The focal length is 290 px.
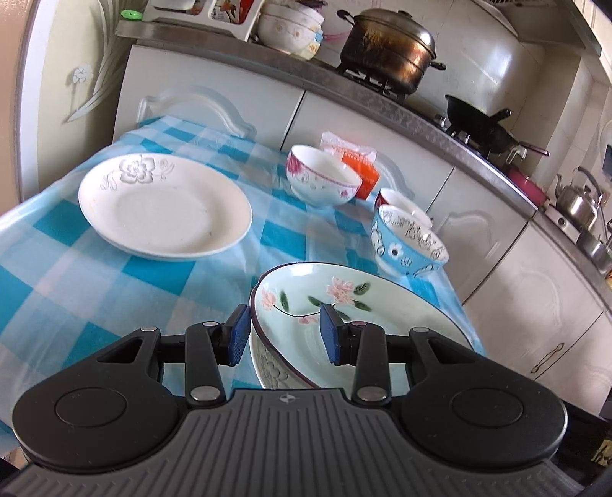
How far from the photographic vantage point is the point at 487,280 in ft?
2.658

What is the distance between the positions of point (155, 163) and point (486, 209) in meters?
0.797

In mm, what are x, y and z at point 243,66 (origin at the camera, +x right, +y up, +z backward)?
(-94, 337, -470)

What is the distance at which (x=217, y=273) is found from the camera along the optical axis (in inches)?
9.62

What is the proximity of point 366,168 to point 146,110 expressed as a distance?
0.474 meters

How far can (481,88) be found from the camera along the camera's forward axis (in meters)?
0.892

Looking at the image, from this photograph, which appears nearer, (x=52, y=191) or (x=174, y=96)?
(x=52, y=191)

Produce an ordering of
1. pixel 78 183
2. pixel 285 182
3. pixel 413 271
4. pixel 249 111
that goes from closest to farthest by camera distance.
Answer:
pixel 78 183 → pixel 413 271 → pixel 285 182 → pixel 249 111

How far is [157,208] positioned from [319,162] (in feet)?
0.972

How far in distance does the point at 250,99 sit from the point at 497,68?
3.733ft

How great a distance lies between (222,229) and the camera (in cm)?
27.8

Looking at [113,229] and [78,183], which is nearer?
[113,229]

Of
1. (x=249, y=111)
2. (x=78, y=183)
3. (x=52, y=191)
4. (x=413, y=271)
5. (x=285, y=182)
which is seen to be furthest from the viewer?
(x=249, y=111)

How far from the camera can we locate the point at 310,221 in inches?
15.10

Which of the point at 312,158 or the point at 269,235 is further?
the point at 312,158

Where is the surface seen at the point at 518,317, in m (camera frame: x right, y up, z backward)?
(0.689, -0.229, -0.634)

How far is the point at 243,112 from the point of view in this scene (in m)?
0.528

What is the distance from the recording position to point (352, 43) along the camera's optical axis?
618mm

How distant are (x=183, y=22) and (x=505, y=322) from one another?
115.1 cm

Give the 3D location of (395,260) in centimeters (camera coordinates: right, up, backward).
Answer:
(12.6, -2.2, -32.8)

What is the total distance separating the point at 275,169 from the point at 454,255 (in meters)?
0.608

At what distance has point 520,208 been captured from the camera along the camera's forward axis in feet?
2.095

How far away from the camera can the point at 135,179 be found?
0.938 feet
